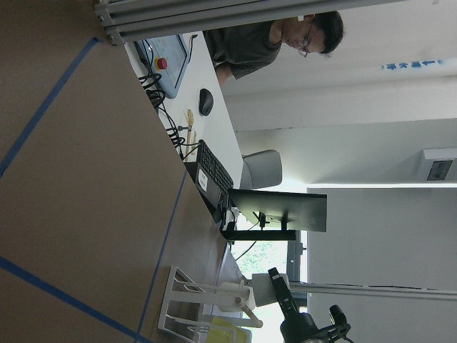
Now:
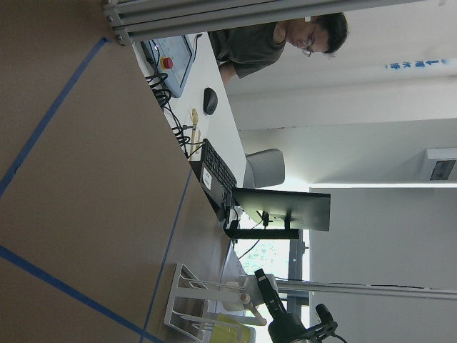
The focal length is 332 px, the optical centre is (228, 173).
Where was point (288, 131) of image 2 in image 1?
[285, 132]
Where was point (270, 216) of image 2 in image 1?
[267, 217]
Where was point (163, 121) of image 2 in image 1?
[157, 122]
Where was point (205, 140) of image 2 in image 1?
[201, 141]
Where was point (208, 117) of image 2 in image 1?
[203, 118]
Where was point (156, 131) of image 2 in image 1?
[150, 132]
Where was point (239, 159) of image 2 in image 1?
[236, 160]
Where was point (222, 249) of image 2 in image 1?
[218, 251]
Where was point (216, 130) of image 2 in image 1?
[212, 131]
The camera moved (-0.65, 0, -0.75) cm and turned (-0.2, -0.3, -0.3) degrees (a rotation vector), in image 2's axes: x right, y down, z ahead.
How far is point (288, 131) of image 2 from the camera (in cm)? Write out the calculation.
In image 1: (285, 132)
Lens distortion: small
Corrected for the turn = (285, 132) rotated by (0.2, 0.3, 0.3) degrees = (287, 131)
Disparity in x = 287 − 288 = -1 px, too small to triangulate
Estimated depth ≈ 244.7 cm
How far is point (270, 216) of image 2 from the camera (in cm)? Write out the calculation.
In image 1: (267, 217)
Lens distortion: small
Corrected for the turn = (267, 217) rotated by (0.2, 0.3, 0.3) degrees = (269, 216)
Disparity in x = 269 − 270 = -1 px, too small to triangulate
Estimated depth ≈ 129.0 cm
